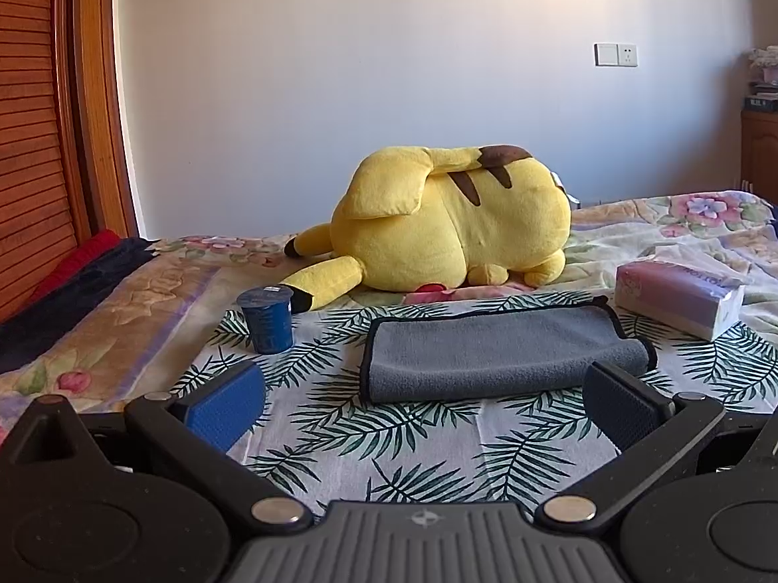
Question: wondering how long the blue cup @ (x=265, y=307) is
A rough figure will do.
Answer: 8 centimeters

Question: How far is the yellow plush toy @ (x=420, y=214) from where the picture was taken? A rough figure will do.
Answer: 74 centimeters

